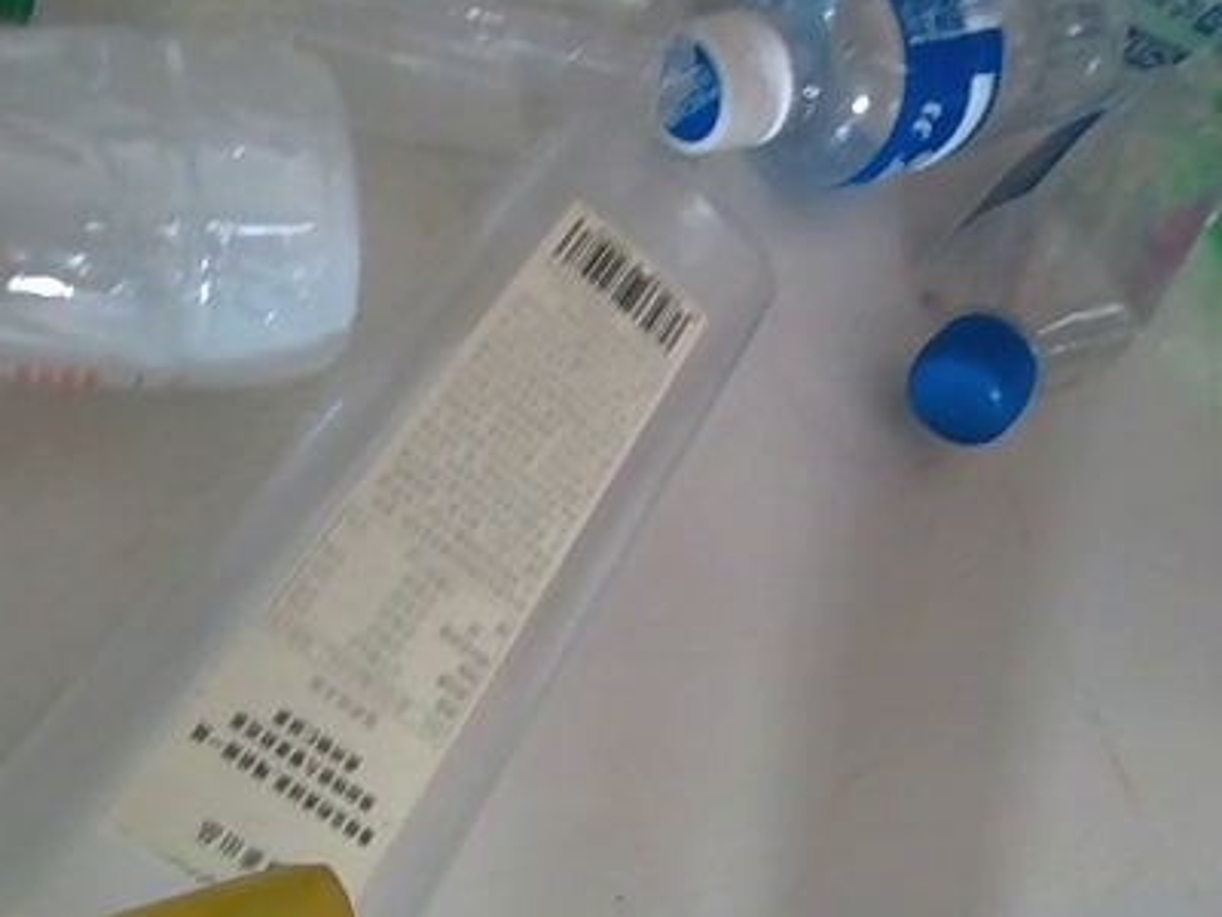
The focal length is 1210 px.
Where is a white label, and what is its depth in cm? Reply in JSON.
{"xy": [303, 747], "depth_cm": 15.9}
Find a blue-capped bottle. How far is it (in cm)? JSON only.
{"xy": [887, 44], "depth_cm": 28.5}
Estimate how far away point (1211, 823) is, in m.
0.37
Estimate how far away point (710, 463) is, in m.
0.29
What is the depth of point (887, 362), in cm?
33.7
